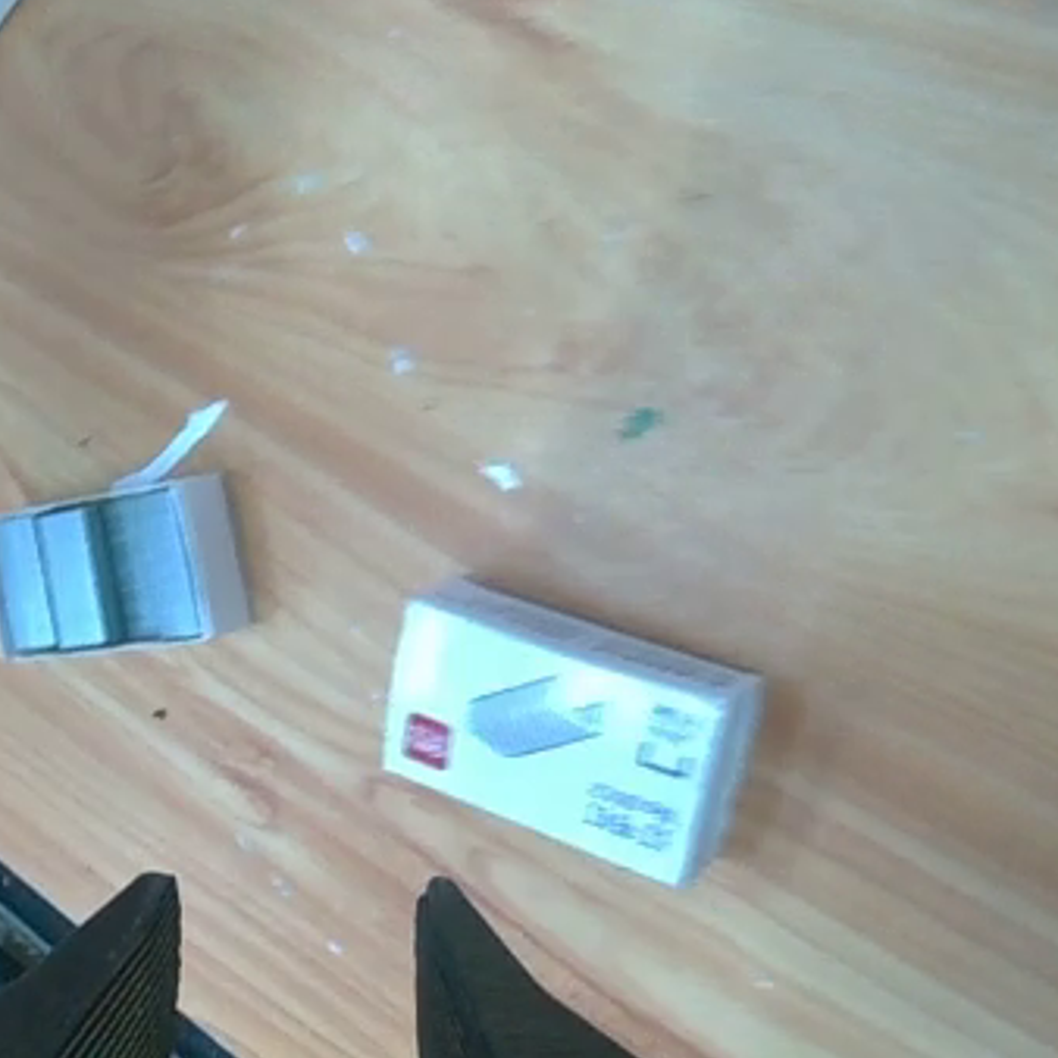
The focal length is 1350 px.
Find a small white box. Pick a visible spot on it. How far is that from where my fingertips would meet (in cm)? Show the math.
Where the fingertips would meet: pixel (294, 902), depth ≈ 14.9 cm
Small white box: pixel (577, 730), depth ≈ 20.2 cm
Forward = object depth − fingertip depth = 20.2 − 14.9 = 5.3 cm
Right of the fingertips ≈ 4.0 cm
Down from the fingertips ≈ -1.9 cm
Distance = √(forward² + right² + down²) = √(5.3² + 4.0² + (-1.9)²) = 6.9 cm
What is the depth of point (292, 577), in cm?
24.7
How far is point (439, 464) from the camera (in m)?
0.225
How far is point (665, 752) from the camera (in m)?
0.195
